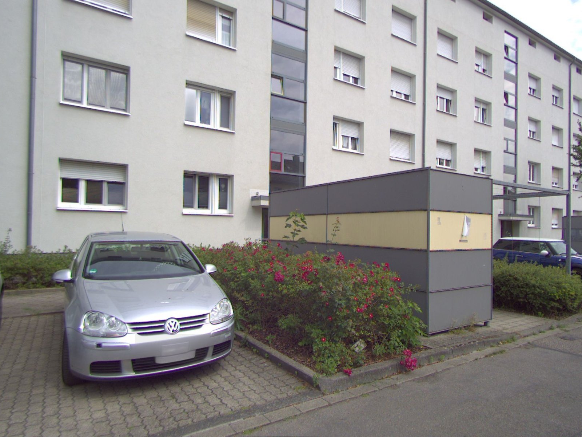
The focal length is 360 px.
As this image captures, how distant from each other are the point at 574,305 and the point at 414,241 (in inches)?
167

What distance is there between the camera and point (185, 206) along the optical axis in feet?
38.6

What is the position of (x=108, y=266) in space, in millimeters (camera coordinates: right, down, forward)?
(-2789, 703, 5426)

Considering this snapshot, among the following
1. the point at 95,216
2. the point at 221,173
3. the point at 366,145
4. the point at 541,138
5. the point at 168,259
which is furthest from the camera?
the point at 541,138

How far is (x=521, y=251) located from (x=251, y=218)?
9.13 metres

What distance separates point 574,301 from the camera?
22.7 feet

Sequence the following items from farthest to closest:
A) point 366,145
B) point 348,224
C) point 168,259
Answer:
point 366,145 > point 348,224 > point 168,259

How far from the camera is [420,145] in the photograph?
1792 centimetres

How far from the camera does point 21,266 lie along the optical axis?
305 inches

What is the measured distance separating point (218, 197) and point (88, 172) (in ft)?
13.2

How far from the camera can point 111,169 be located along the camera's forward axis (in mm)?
10509

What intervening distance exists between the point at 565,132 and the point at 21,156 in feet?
108

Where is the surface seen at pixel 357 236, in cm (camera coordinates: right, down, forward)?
(113, 30, 610)

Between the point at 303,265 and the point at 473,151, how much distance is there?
20207 mm

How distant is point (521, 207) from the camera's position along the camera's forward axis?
2331cm

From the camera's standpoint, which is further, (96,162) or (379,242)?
(96,162)

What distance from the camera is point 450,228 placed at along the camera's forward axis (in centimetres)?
525

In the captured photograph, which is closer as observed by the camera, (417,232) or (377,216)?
(417,232)

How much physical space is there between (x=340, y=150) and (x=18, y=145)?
35.6ft

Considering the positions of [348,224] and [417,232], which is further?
[348,224]

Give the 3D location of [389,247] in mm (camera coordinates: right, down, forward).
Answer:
(1500, 431, 5475)

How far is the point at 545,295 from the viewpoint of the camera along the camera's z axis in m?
6.76

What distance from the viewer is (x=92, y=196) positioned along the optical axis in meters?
10.4
